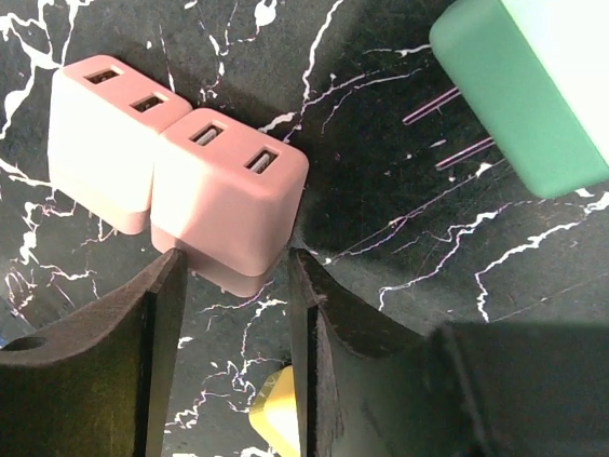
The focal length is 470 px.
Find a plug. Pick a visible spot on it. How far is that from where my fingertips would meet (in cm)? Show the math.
Where the fingertips would meet: pixel (234, 258), depth ≈ 14.9 cm
Plug: pixel (113, 108), depth ≈ 13.3 cm
Forward = object depth − fingertip depth = 13.3 − 14.9 = -1.6 cm
Right of the fingertips ≈ -3.3 cm
Down from the fingertips ≈ -4.4 cm
Distance = √(forward² + right² + down²) = √((-1.6)² + (-3.3)² + (-4.4)²) = 5.7 cm
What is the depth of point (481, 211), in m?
0.123
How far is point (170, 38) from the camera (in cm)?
14.2
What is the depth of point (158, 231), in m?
0.145
